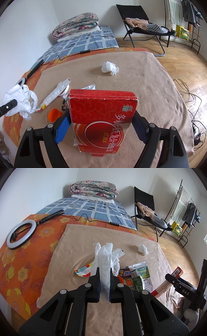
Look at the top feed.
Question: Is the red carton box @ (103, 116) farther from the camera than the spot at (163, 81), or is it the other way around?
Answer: the spot at (163, 81)

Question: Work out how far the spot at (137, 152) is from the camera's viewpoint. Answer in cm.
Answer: 12.6 cm

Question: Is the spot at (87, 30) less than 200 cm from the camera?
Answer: yes

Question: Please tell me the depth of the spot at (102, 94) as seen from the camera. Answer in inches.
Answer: 3.4 in

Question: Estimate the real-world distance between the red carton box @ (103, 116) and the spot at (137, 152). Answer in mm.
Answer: 150 mm

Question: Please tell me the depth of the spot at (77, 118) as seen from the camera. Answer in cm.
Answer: 8.4 cm

